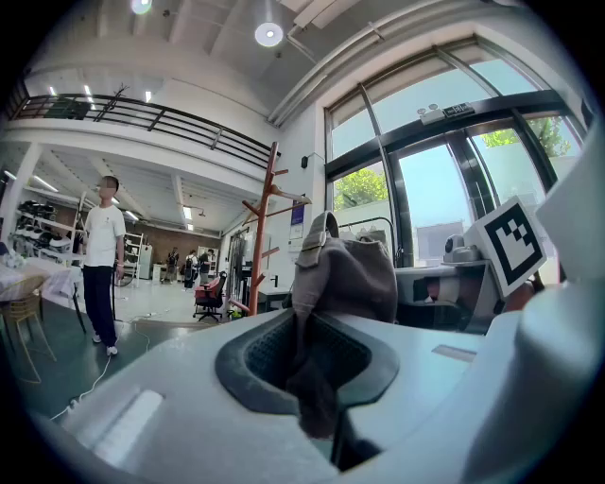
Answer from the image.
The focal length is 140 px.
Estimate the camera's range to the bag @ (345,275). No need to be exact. 11 cm
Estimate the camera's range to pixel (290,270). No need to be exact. 194 cm
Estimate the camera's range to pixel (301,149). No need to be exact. 232 cm
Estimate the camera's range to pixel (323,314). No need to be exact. 10 cm
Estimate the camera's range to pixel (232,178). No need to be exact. 212 cm
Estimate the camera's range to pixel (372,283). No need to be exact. 11 cm
